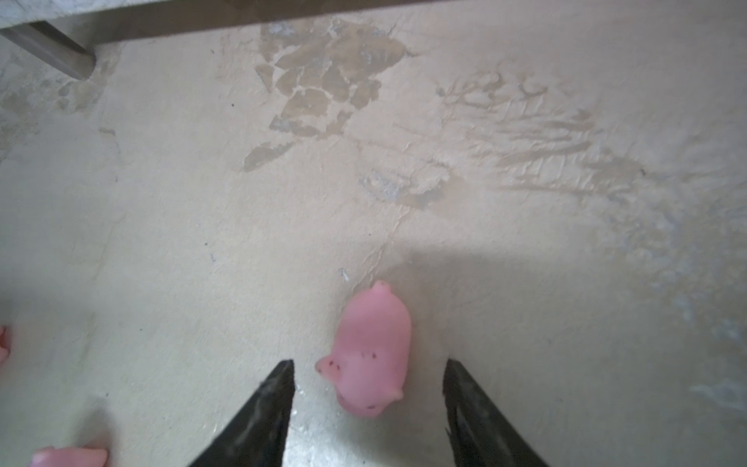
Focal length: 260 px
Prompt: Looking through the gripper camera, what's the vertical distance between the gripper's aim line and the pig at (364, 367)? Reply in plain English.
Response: Looks like 0.005 m up.

